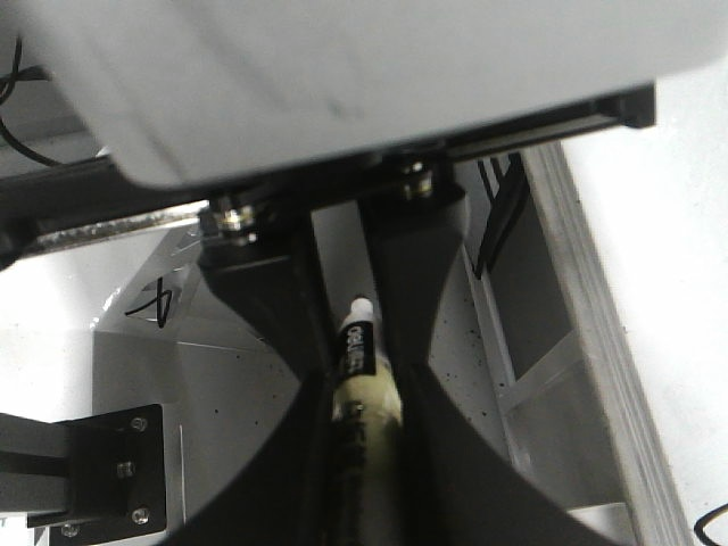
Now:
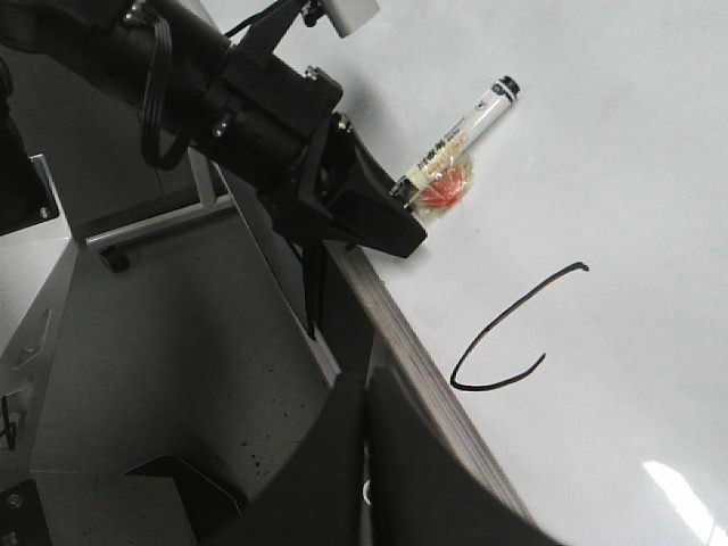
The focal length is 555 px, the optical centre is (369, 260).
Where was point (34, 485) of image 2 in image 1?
[164, 407]
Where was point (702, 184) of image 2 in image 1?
out of view
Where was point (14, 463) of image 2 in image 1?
[162, 335]
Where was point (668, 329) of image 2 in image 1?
out of view
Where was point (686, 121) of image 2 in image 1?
out of view
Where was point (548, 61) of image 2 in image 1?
out of view
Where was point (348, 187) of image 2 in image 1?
moved
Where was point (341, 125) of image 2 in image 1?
moved
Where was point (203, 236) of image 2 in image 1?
hidden
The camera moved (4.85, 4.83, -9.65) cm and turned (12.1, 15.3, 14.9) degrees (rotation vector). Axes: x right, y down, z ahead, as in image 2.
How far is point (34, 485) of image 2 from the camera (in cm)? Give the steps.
Match in image 1: (164, 407)
Lens distortion: small
With the camera's turn undone = (164, 407) rotated by (-12.1, -15.3, -14.9) degrees = (17, 661)
Disparity in y = 661 − 485 = 176 px
Pixels from centre = 661 − 260 = 401 px
Depth = (focal length × move down − pixels from centre × move ahead) / disparity = (555 × 4.83 − 401 × (-9.65)) / 176 = (2680.65 − (-3869.65)) / 176 = 6550.3 / 176 = 37.2 cm
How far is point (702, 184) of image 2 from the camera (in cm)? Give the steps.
Match in image 1: out of view, so can't triangulate
Depth ≈ 27.6 cm
